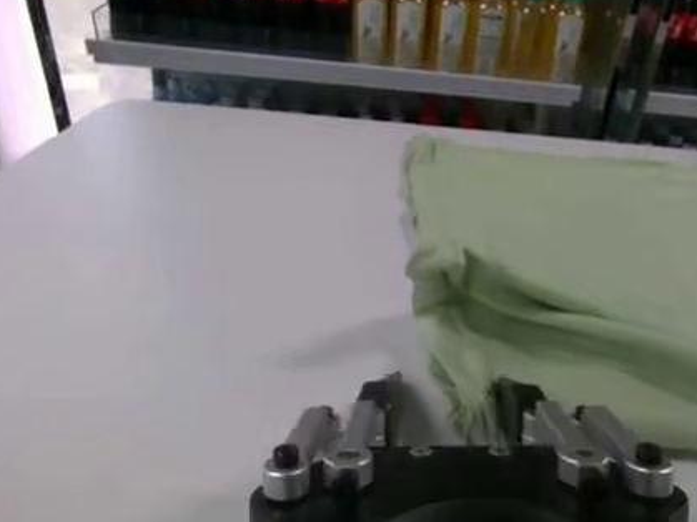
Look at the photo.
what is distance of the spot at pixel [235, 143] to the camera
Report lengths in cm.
Approximately 45.4 cm.
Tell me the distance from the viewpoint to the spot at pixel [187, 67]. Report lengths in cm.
100.8 cm from the camera.
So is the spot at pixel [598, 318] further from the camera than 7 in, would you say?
Yes
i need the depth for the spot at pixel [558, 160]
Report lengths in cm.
44.2 cm from the camera.
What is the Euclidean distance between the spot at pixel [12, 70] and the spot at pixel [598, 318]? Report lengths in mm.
Approximately 1832 mm.
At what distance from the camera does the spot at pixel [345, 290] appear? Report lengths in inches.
Roughly 11.5 in.
